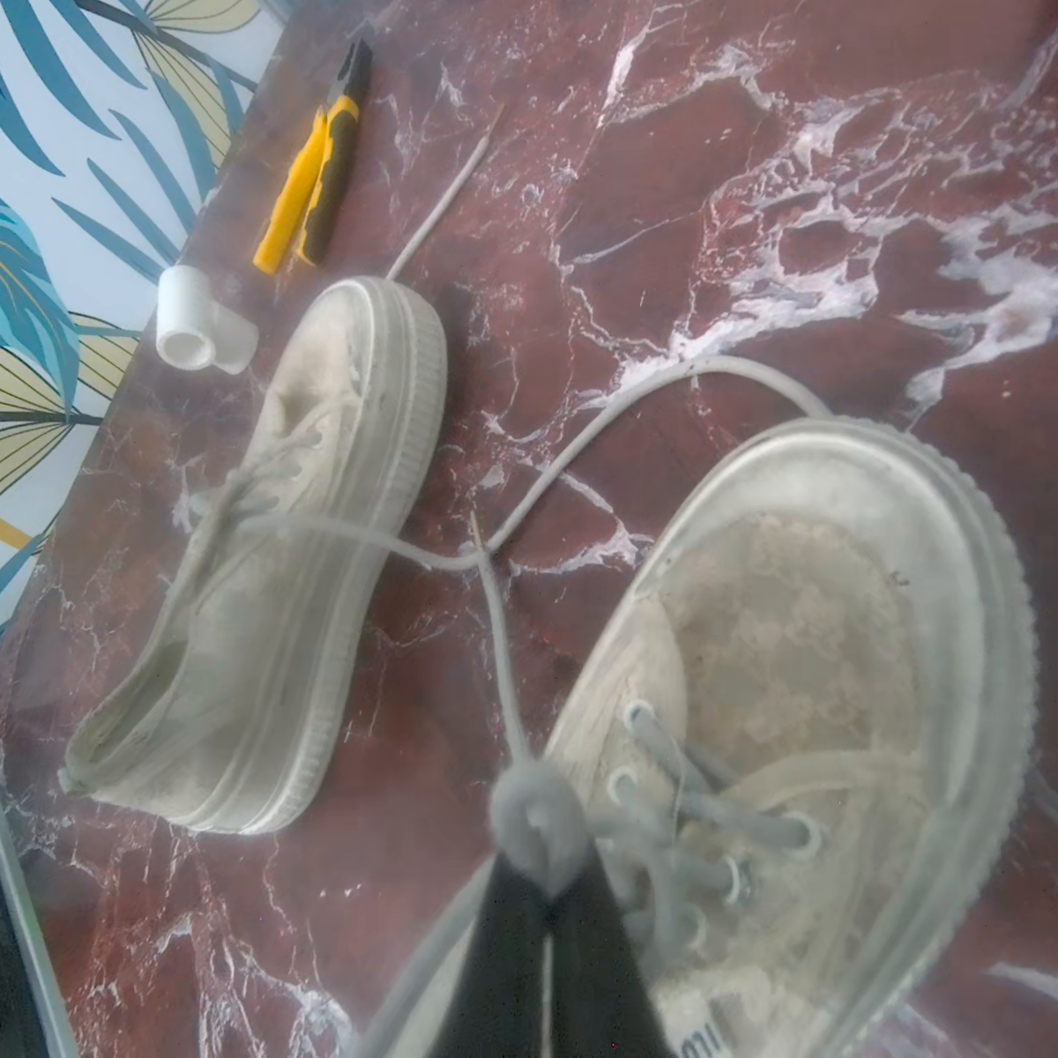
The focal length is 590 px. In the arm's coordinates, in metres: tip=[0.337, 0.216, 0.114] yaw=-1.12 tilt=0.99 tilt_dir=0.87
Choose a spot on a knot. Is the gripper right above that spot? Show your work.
Knot: pixel (540, 831)
Going straight down, the gripper lands at: (650, 843)
Offset right in the picture ≈ 0.004 m
Offset up in the picture ≈ 0.005 m
Picture right, in the arm's axes = (cos(yaw), sin(yaw)) = (cos(-1.12), sin(-1.12)) = (0.436, -0.900)
Picture up, in the arm's axes = (-sin(yaw), cos(yaw)) = (0.900, 0.436)
Move = offset right × picture right + offset up × picture up = 0.004 × (0.436, -0.900) + 0.005 × (0.900, 0.436) = (0.006, -0.001) m
Target = tip + move = (0.337, 0.216) + (0.006, -0.001) = (0.343, 0.215) m
Distance to move = √(0.006² + (-0.001)²) = 0.006 m
Lined up (within 0.02 m)? 0.006 < 0.02, so yes
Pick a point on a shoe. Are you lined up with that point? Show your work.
Shoe: pixel (205, 743)
Going straight down, the gripper lands at: (650, 843)
Offset right in the picture ≈ -0.185 m
Offset up in the picture ≈ 0.025 m
Picture right, in the arm's axes = (cos(yaw), sin(yaw)) = (cos(-1.12), sin(-1.12)) = (0.436, -0.900)
Picture up, in the arm's axes = (-sin(yaw), cos(yaw)) = (0.900, 0.436)
Move = offset right × picture right + offset up × picture up = -0.185 × (0.436, -0.900) + 0.025 × (0.900, 0.436) = (-0.058, 0.177) m
Target = tip + move = (0.337, 0.216) + (-0.058, 0.177) = (0.279, 0.393) m
Distance to move = √((-0.058)² + 0.177²) = 0.186 m
Lined up (within 0.02 m)? 0.186 ≥ 0.02, so no
